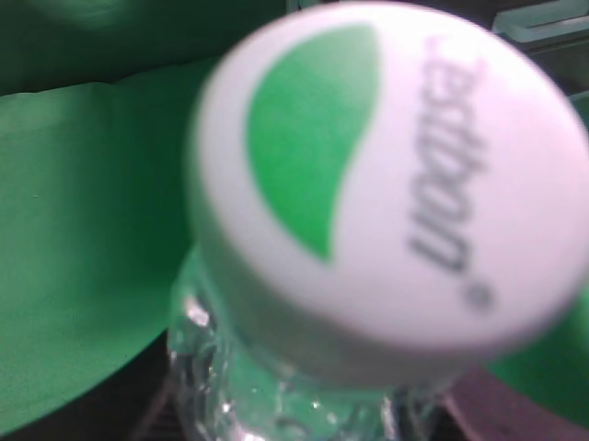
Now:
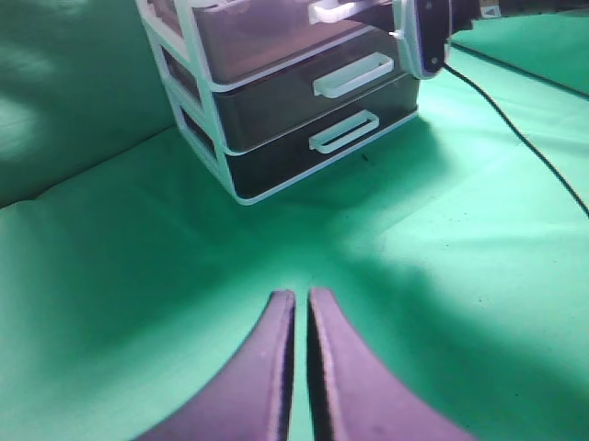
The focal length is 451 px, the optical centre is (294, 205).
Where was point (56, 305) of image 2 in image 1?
[110, 213]
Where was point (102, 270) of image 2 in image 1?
[168, 187]
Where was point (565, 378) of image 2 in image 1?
out of view
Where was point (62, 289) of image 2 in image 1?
[120, 196]
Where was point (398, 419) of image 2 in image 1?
on the gripper
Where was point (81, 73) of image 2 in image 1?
out of view
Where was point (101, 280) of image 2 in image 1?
[165, 198]
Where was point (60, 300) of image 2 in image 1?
[115, 209]
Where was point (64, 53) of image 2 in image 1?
out of view
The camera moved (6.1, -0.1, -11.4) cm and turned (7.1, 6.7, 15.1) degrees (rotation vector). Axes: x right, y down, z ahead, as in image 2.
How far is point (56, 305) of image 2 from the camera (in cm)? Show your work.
Same point in image 1: (110, 213)
Lens distortion: small
With the camera's turn undone = (110, 213) rotated by (-7.1, -6.7, -15.1) degrees = (59, 330)
Parallax in y = 330 − 305 = 25 px
Pixels from centre = 330 − 205 = 125 px
Depth = (focal length × move down − pixels from centre × move ahead) / parallax = (451 × (-0.1) − 125 × (-11.4)) / 25 = (-45.1 − (-1425)) / 25 = 1379.9 / 25 = 55.2 cm
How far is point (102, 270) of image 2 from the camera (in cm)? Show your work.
Same point in image 1: (168, 187)
Lens distortion: small
With the camera's turn undone = (168, 187) rotated by (-7.1, -6.7, -15.1) degrees = (115, 285)
Parallax in y = 285 − 270 = 15 px
Pixels from centre = 285 − 205 = 80 px
Depth = (focal length × move down − pixels from centre × move ahead) / parallax = (451 × (-0.1) − 80 × (-11.4)) / 15 = (-45.1 − (-912)) / 15 = 866.9 / 15 = 57.8 cm
